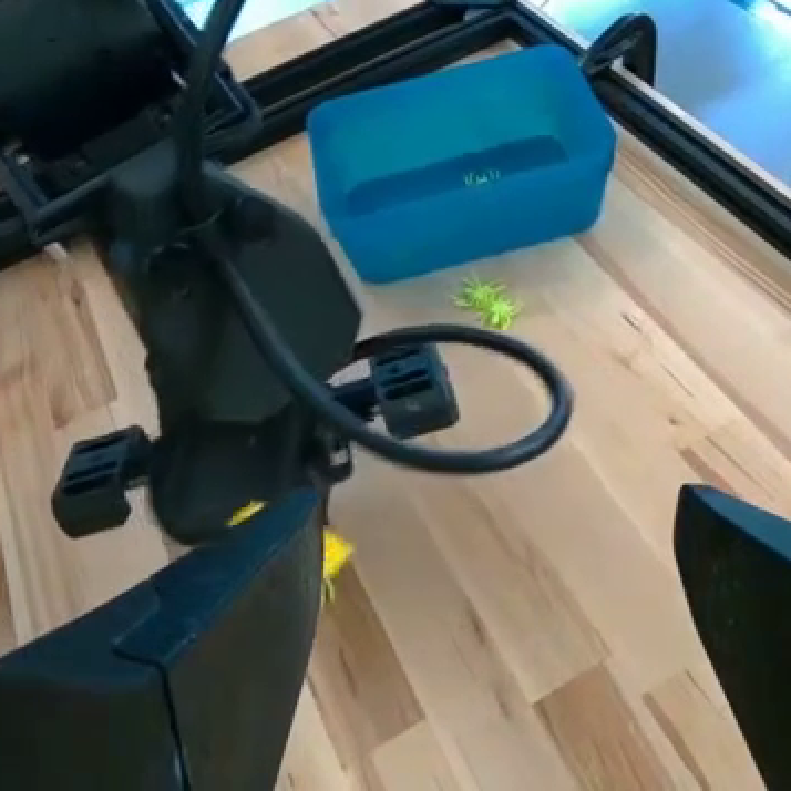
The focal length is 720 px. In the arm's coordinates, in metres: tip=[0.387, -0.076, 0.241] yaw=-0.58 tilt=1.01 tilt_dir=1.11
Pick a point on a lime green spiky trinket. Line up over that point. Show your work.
Lime green spiky trinket: pixel (484, 300)
Where the gripper would land: (569, 779)
Gap right in the picture: about -0.027 m
Gap up in the picture: about 0.271 m
Picture right, in the arm's axes = (cos(yaw), sin(yaw)) = (cos(-0.58), sin(-0.58)) = (0.836, -0.548)
Picture up, in the arm's axes = (-sin(yaw), cos(yaw)) = (0.548, 0.836)
Move = gap right * picture right + gap up * picture up = -0.027 * (0.836, -0.548) + 0.271 * (0.548, 0.836) = (0.126, 0.241) m
Goal = tip + move = (0.387, -0.076) + (0.126, 0.241) = (0.513, 0.165) m
Distance to move = sqrt(0.126^2 + 0.241^2) = 0.272 m
Lined up before moving (within 0.02 m)? 0.272 >= 0.02, so no
